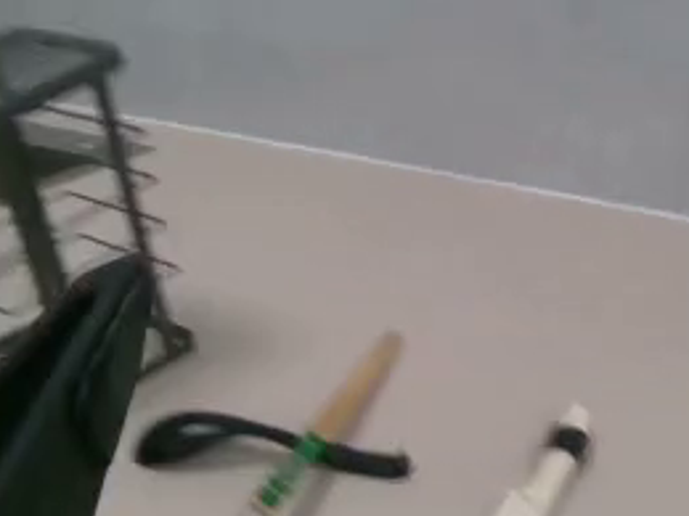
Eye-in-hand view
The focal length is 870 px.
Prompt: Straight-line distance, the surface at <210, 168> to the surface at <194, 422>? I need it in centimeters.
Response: 55.9

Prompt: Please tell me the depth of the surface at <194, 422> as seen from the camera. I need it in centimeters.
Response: 53.2

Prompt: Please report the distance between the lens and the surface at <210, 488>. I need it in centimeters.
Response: 51.7

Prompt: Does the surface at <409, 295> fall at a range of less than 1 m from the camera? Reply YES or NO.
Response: YES

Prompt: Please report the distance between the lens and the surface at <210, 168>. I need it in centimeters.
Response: 104.7

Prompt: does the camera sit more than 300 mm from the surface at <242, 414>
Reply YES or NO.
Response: YES

